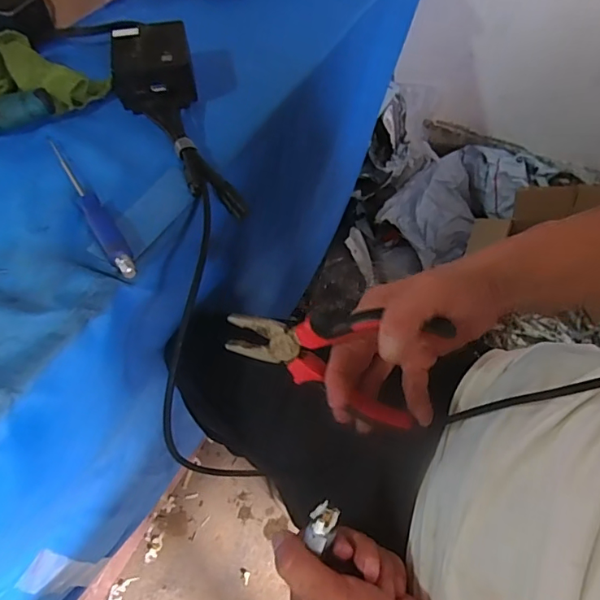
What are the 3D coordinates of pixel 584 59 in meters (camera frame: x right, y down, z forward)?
(0.462, -0.390, 0.793)

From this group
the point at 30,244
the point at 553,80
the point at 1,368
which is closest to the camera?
the point at 1,368

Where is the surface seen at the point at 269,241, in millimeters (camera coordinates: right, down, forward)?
(-41, -79, 662)

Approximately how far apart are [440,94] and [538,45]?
18.0 centimetres

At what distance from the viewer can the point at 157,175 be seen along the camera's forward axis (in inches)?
17.46

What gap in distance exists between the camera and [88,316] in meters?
0.363

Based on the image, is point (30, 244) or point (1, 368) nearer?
point (1, 368)

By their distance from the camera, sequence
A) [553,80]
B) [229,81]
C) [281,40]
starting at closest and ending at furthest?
[229,81] < [281,40] < [553,80]

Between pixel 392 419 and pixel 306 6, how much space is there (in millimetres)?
518

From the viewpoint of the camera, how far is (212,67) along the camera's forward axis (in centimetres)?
52.7

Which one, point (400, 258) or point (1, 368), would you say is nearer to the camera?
point (1, 368)

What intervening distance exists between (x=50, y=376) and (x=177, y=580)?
24.92 inches

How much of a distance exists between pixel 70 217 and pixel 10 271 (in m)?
0.064

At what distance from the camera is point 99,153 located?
0.456 metres

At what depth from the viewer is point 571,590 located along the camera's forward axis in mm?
229

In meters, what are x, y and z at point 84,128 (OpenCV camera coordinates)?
(-0.209, -0.167, 0.473)

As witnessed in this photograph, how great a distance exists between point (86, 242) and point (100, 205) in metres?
0.037

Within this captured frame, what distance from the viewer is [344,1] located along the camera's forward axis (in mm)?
622

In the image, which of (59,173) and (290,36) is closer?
(59,173)

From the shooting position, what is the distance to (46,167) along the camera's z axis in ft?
1.451

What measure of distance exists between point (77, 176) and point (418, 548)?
410mm

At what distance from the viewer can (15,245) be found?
15.66 inches

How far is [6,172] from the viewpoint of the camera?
1.456 feet
